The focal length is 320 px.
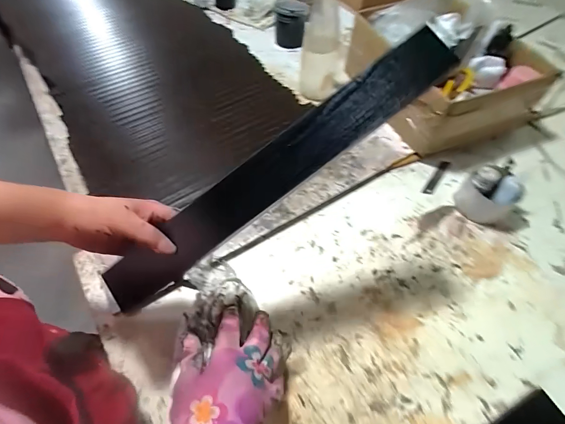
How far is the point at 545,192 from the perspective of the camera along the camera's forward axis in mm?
569

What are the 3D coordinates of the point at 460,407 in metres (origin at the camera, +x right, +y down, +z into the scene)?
(0.216, 0.237, 0.383)

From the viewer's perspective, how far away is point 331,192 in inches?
21.41

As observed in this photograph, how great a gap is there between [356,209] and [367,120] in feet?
0.919

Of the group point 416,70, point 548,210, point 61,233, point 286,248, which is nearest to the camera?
point 416,70

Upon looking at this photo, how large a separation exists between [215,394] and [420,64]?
343 mm

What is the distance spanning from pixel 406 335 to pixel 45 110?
810 millimetres

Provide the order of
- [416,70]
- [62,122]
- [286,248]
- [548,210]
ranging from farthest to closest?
[62,122], [548,210], [286,248], [416,70]

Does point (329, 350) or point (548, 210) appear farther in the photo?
point (548, 210)

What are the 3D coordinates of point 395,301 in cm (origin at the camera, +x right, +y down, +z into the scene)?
(16.3, 12.9, 45.5)

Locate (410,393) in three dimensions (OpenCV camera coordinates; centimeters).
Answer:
(15.7, 22.3, 38.8)

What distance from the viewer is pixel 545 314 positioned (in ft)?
1.476

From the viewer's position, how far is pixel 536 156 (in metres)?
0.620

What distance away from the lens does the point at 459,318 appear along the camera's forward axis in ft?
1.461

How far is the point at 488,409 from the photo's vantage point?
15.06 inches

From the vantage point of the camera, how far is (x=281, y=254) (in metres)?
0.495

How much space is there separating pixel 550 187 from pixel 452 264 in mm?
272

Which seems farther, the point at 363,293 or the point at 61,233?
the point at 363,293

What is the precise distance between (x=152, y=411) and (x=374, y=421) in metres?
0.258

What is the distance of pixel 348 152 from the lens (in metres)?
0.597

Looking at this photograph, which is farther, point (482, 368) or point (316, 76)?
point (316, 76)

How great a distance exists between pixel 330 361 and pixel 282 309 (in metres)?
0.090

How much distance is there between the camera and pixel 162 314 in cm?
43.3
